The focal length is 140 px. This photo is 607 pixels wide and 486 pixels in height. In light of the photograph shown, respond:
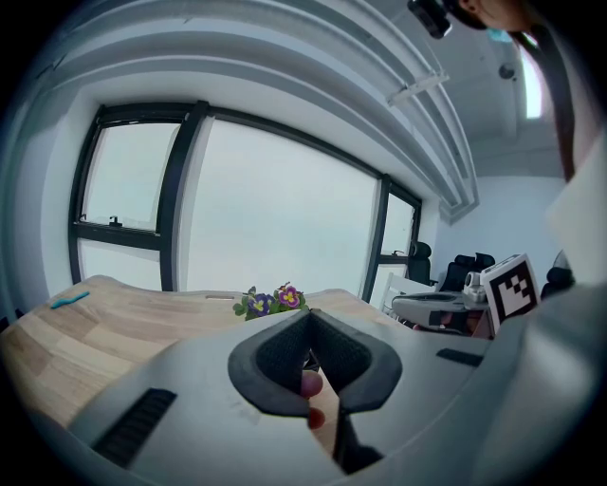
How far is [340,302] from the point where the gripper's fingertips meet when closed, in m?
0.640

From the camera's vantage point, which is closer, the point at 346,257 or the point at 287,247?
the point at 287,247

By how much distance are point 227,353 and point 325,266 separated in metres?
1.161

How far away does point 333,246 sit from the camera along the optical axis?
1.191 m

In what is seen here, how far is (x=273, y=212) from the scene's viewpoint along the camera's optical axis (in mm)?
950

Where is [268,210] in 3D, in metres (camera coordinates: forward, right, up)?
(0.936, -0.248, 0.206)

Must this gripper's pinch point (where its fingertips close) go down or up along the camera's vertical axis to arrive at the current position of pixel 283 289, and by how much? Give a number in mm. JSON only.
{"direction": "down", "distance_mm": 92}

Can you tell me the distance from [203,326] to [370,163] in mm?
1565

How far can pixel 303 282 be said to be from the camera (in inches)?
43.88

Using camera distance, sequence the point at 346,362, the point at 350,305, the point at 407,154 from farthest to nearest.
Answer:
the point at 407,154
the point at 350,305
the point at 346,362

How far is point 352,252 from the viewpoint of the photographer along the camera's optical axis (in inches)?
50.99

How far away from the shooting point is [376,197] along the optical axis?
1343 millimetres

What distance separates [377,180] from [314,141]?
782 mm

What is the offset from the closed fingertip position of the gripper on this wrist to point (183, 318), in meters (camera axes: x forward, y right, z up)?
(0.225, -0.391, -0.191)

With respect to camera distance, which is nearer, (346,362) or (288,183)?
(346,362)

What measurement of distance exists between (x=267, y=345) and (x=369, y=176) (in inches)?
61.21

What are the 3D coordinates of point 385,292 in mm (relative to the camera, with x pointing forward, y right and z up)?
(998, 623, -408)

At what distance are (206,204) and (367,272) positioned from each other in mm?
1480

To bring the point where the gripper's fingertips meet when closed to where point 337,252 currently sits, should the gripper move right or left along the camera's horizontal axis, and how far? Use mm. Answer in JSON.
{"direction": "right", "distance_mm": 264}

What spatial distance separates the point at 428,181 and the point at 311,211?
1.435 m

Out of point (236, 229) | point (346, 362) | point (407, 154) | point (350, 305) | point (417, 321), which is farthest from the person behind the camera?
point (407, 154)

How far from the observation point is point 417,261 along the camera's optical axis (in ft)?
3.592

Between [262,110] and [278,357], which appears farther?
[262,110]

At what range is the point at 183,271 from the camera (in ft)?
2.417

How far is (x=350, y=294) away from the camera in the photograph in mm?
779

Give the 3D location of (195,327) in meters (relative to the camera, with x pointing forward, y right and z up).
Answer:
(0.318, -0.320, -0.255)

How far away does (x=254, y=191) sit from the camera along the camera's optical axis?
34.69 inches
